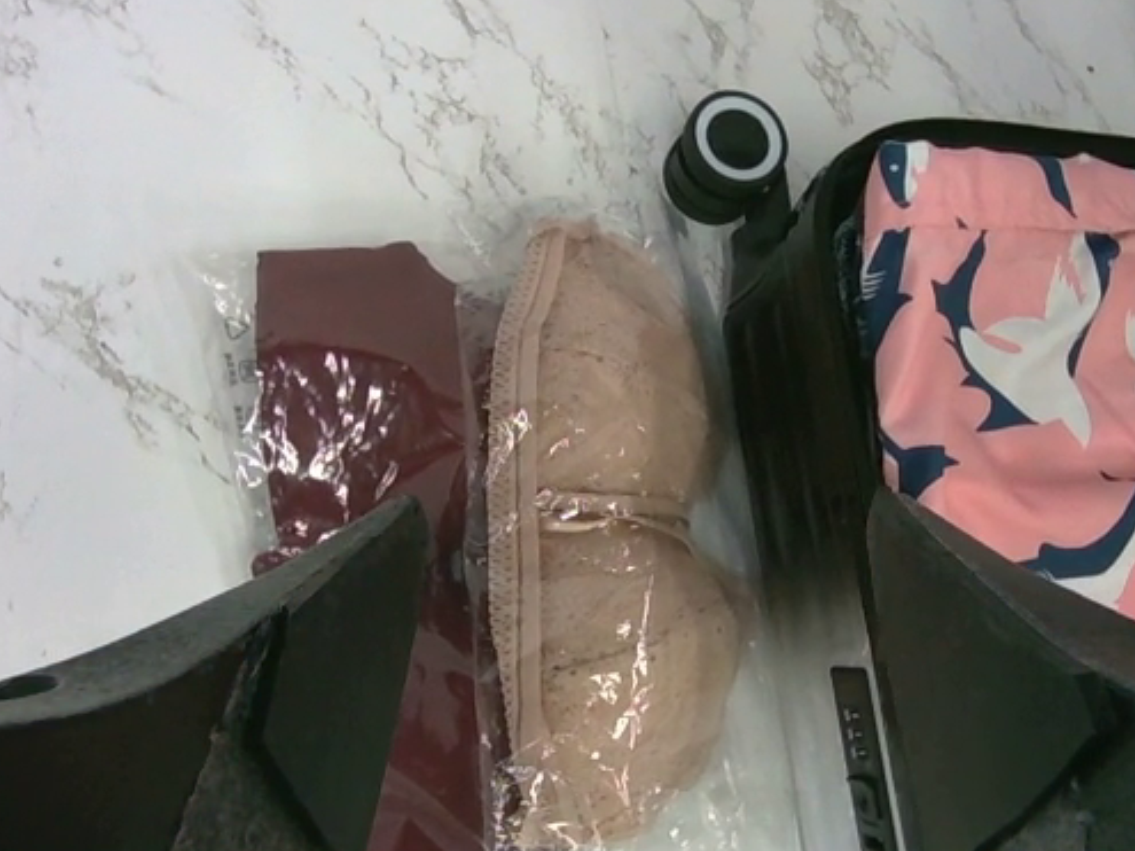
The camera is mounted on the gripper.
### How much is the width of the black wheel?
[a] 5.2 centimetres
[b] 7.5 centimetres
a

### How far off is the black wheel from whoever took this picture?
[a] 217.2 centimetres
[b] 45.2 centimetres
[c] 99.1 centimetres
b

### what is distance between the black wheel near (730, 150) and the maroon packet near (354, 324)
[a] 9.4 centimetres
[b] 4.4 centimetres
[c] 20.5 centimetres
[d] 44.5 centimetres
c

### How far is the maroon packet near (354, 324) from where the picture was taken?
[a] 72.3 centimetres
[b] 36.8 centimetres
b

